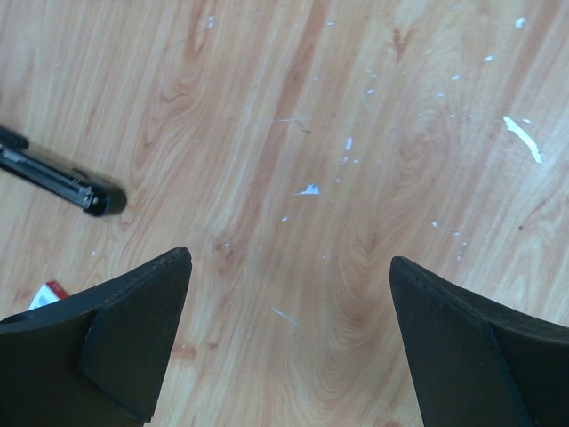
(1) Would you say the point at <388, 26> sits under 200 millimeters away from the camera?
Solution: Nope.
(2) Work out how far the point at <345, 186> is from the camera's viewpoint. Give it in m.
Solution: 0.244 meters, roughly.
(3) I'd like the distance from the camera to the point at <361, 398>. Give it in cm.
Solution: The depth is 23.9 centimeters.
